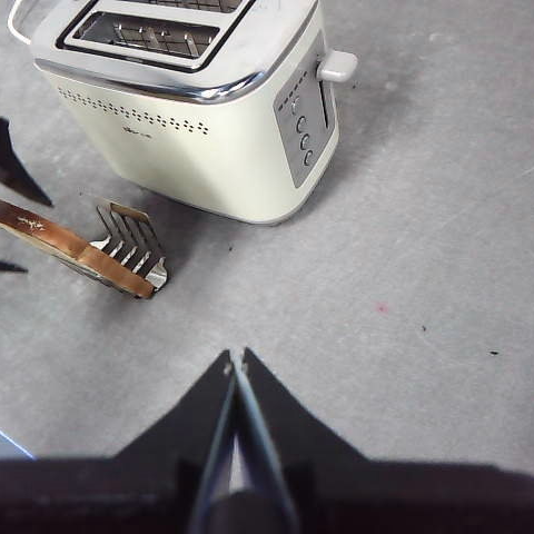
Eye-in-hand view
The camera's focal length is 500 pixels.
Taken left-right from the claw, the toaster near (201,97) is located 2.5 cm left.
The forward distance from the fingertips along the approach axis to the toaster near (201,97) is 27.0 cm.
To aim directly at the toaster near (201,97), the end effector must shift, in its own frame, up.
